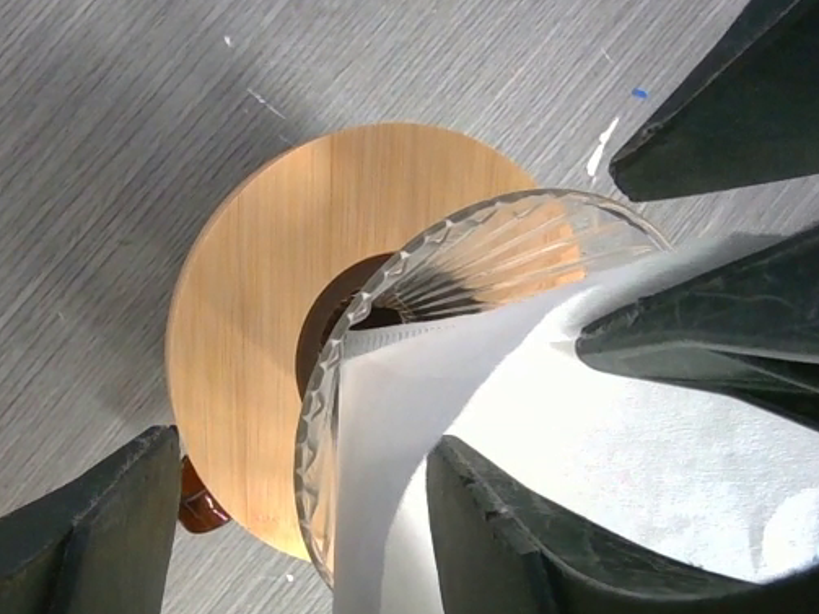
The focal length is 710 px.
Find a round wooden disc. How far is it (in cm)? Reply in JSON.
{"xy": [354, 191], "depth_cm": 17.3}
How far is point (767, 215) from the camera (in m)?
0.337
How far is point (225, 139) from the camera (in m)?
0.254
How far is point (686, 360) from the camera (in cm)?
12.2
